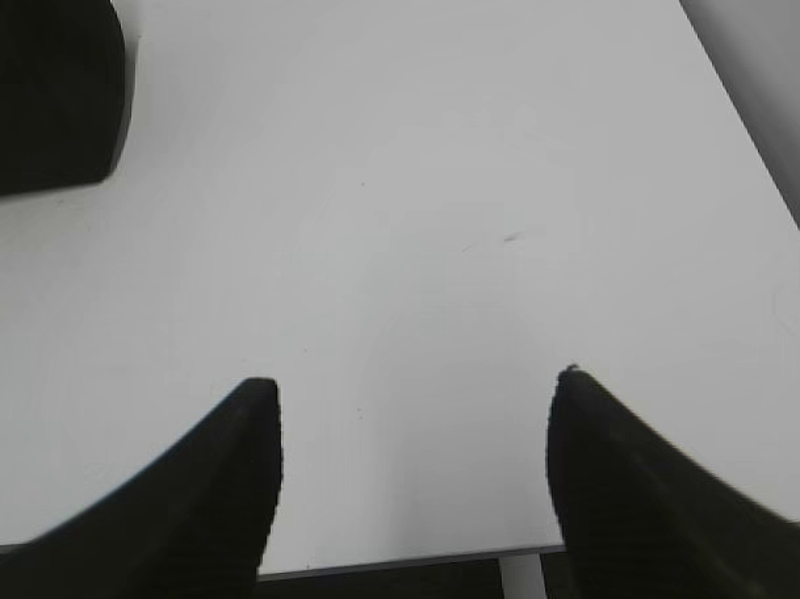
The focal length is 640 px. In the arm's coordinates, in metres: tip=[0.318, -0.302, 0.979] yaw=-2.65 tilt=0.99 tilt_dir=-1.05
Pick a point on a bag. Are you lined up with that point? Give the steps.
Bag: at (53, 92)
Where the gripper would land if it went straight down: (428, 564)
Gap right in the picture ≈ -0.176 m
Gap up in the picture ≈ 0.211 m
Picture right, in the arm's axes = (cos(yaw), sin(yaw)) = (cos(-2.65), sin(-2.65)) = (-0.882, -0.472)
Picture up, in the arm's axes = (-sin(yaw), cos(yaw)) = (0.472, -0.882)
Move = gap right · picture right + gap up · picture up = -0.176 · (-0.882, -0.472) + 0.211 · (0.472, -0.882) = (0.255, -0.103) m
New position = tip + move = (0.318, -0.302) + (0.255, -0.103) = (0.573, -0.405) m
Distance to move = √(0.255² + (-0.103)²) = 0.275 m
Lined up (within 0.02 m)? 0.275 ≥ 0.02, so no
